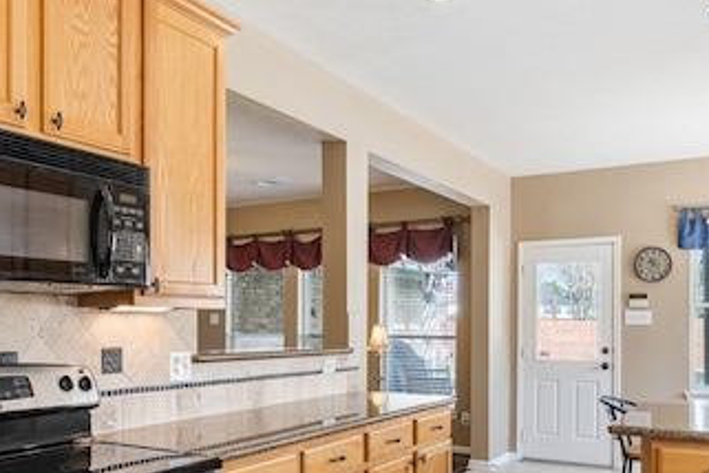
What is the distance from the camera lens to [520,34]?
11.7ft

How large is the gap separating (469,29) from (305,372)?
1813mm

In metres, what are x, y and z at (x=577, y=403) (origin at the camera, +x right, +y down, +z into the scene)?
(1.94, 1.45, 6.15)

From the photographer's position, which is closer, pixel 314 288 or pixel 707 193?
pixel 707 193

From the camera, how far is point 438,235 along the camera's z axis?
6615 millimetres

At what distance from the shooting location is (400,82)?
4.21 metres

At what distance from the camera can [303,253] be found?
288 inches

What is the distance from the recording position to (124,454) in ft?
6.64

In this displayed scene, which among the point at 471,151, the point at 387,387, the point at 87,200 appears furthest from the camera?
the point at 387,387

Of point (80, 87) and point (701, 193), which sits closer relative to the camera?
point (80, 87)

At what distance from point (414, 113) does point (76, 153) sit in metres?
2.99

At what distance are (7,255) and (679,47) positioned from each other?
3.25 meters

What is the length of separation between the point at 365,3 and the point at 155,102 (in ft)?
3.99

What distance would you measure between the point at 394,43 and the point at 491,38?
1.53 feet

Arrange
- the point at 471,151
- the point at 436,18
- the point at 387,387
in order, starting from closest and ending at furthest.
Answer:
1. the point at 436,18
2. the point at 471,151
3. the point at 387,387

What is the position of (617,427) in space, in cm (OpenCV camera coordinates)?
(104, 76, 280)

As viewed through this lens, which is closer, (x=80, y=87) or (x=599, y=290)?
(x=80, y=87)

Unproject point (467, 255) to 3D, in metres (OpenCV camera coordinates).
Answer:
(1.04, 0.19, 6.68)

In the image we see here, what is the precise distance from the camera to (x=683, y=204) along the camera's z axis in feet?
19.6

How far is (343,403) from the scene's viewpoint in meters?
3.38

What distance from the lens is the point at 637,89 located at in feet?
14.2

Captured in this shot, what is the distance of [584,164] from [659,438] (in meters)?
3.92

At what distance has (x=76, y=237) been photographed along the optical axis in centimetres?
205
